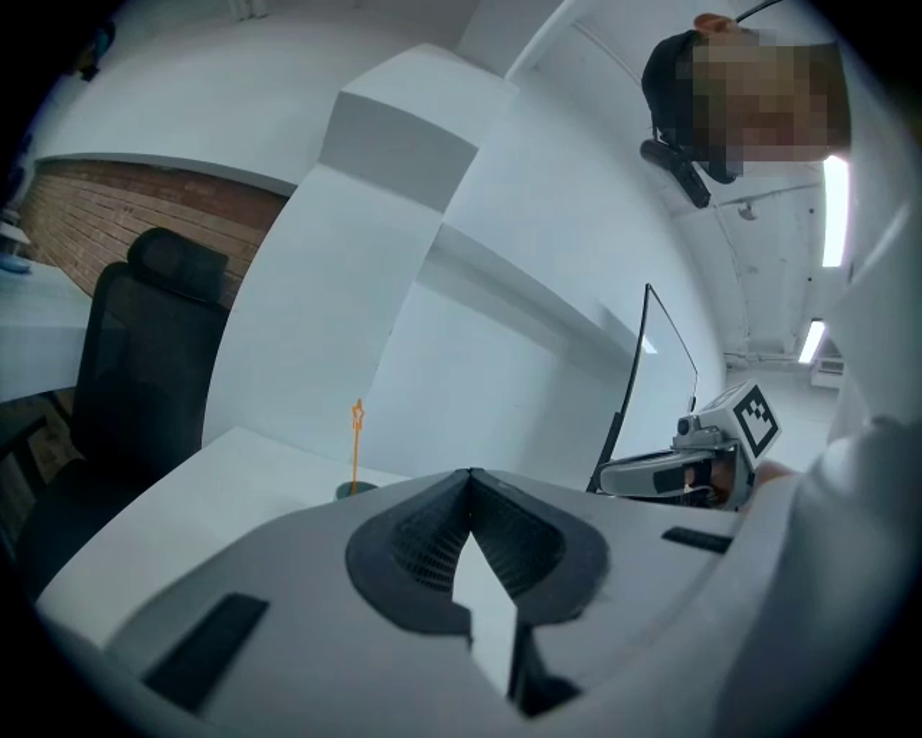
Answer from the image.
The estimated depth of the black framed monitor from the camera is 82.6 centimetres.
